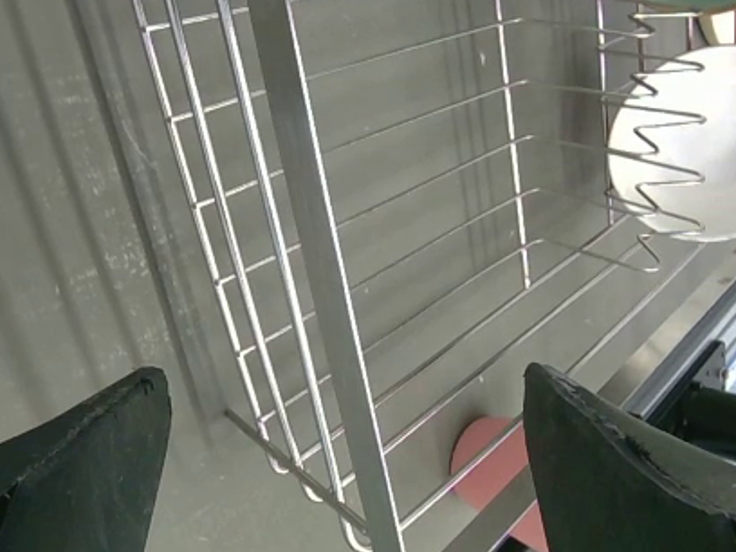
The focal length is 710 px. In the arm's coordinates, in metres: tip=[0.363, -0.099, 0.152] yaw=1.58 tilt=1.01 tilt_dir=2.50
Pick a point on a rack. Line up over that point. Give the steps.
Rack: at (307, 266)
Spot straight below the gripper: (82, 313)
Offset right in the image ~ 0.018 m
Offset up in the image ~ 0.022 m
Image right, in the arm's axes = (cos(yaw), sin(yaw)) = (cos(1.58), sin(1.58)) = (-0.009, 1.000)
Image up, in the arm's axes = (-sin(yaw), cos(yaw)) = (-1.000, -0.009)
Move = offset right * image right + offset up * image up = 0.018 * (-0.009, 1.000) + 0.022 * (-1.000, -0.009) = (-0.022, 0.018) m
Goal = tip + move = (0.363, -0.099) + (-0.022, 0.018) = (0.341, -0.081) m
Length of the move = sqrt((-0.022)**2 + 0.018**2) = 0.028 m
Lined up before moving (within 0.02 m)? 0.028 >= 0.02, so no
